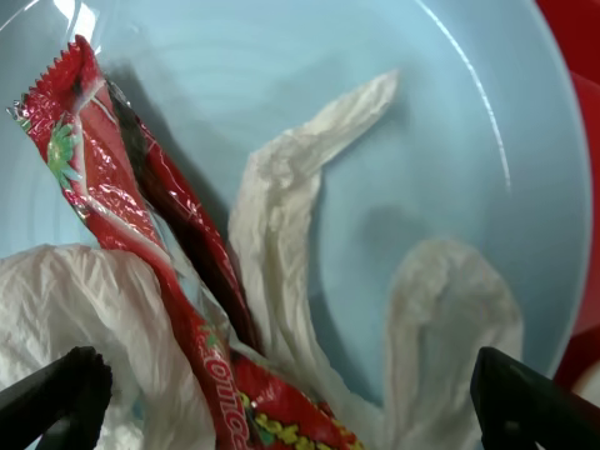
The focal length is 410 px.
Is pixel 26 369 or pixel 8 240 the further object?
pixel 8 240

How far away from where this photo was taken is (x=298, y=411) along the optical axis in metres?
0.090

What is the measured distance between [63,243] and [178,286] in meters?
0.044

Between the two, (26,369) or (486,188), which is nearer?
(26,369)

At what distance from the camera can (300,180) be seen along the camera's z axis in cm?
11.4

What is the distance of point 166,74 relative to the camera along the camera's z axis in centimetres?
11.0

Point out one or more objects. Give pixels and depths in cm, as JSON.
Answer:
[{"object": "pale blue plate", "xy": [415, 113], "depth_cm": 11.5}, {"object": "red-and-white wrapper", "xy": [128, 238], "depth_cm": 10.1}]

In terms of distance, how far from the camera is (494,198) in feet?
0.385

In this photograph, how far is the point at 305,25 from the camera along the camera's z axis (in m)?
0.110

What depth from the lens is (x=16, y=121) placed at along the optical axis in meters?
0.105

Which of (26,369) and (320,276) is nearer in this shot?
(26,369)

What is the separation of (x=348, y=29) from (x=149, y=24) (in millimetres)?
53

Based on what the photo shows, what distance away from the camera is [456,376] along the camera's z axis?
11.0 centimetres

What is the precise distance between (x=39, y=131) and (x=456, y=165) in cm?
11.4

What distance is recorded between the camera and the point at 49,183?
0.110 m

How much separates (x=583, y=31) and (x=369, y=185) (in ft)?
0.234

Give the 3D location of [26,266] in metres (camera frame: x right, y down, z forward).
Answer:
(-0.064, 0.010, 0.093)

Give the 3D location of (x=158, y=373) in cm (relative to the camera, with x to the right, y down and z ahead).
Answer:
(-3.3, 3.4, 9.3)
